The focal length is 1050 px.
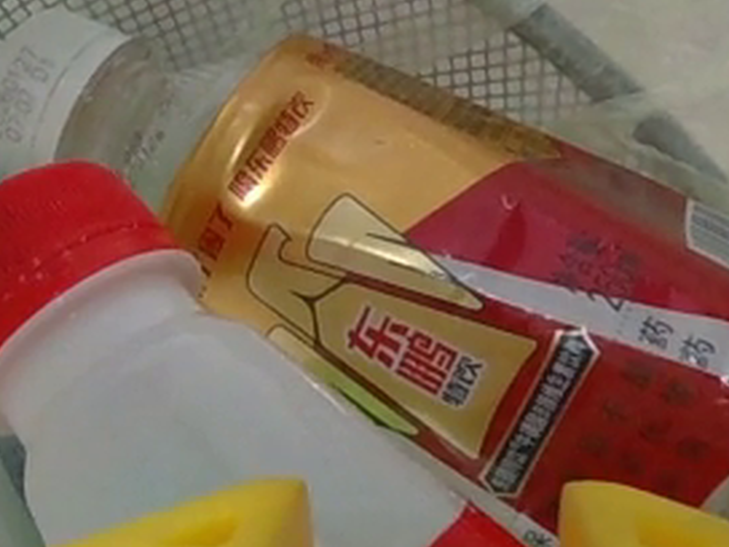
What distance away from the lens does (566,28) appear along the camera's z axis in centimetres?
18.0

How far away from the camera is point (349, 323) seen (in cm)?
14.7

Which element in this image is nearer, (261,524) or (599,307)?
(261,524)

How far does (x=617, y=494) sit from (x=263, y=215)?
0.245 ft

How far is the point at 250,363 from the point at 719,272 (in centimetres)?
7.0

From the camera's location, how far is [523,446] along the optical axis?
0.14 metres

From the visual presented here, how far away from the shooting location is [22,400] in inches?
5.11

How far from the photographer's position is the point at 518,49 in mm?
178

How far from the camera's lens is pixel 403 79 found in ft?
0.54

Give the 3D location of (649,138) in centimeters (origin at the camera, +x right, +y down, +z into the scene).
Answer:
(5.1, -2.4, 18.3)

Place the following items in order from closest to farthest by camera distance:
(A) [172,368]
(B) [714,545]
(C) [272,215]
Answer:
(B) [714,545], (A) [172,368], (C) [272,215]

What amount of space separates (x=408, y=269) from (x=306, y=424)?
30mm

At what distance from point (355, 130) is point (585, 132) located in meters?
0.05

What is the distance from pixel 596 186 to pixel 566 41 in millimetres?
35

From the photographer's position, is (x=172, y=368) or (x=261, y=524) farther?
(x=172, y=368)

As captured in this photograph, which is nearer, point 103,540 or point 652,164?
point 103,540

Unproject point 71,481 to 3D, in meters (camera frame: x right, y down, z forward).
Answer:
(-0.034, 0.024, 0.128)

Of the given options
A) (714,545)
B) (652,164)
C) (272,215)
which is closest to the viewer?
(714,545)

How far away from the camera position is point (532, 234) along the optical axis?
14.6 cm

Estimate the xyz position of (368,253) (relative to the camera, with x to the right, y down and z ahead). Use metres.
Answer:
(0.001, -0.003, 0.145)

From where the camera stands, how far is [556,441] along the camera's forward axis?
0.472 feet

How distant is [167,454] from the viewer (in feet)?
0.40
